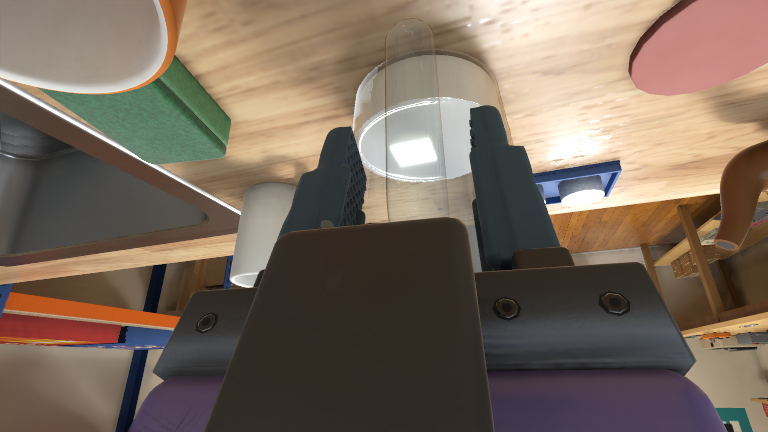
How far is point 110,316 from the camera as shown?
1.081 meters

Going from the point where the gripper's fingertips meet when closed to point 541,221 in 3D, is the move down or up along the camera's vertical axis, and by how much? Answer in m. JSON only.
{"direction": "down", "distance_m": 0.031}

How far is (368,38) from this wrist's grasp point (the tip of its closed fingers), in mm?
96

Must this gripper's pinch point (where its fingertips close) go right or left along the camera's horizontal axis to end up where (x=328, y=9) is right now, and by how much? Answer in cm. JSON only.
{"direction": "left", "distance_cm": 4.2}

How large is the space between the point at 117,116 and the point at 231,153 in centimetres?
10.3

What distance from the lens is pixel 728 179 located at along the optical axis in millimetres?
278

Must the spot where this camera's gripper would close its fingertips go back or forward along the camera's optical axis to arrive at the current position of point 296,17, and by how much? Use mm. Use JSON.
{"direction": "forward", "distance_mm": 45}

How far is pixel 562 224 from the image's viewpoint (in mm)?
3069

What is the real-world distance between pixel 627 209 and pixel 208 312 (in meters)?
3.298

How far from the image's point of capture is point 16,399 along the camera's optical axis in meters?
1.180

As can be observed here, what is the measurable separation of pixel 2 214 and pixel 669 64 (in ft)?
2.928

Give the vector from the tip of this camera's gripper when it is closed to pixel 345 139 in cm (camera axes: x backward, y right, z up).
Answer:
(1.2, -2.7, 0.0)

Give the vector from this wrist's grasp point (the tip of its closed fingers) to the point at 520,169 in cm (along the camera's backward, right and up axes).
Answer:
(4.7, 2.7, -1.6)

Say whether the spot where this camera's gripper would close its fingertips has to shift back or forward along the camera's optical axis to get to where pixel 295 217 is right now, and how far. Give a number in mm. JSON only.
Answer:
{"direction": "back", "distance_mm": 42}

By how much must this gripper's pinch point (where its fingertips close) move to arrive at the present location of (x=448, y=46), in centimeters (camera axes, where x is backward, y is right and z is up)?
(-6.5, 2.6, 7.1)

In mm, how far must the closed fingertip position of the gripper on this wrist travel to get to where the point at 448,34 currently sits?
97

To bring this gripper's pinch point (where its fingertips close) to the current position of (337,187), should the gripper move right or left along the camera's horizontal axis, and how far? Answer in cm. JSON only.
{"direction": "left", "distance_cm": 2.8}

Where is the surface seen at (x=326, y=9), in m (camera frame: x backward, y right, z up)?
(-0.196, -0.030, 0.109)

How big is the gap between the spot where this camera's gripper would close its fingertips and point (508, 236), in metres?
0.074

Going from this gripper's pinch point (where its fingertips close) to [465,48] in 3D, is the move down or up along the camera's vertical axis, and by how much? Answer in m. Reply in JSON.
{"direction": "up", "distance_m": 0.071}
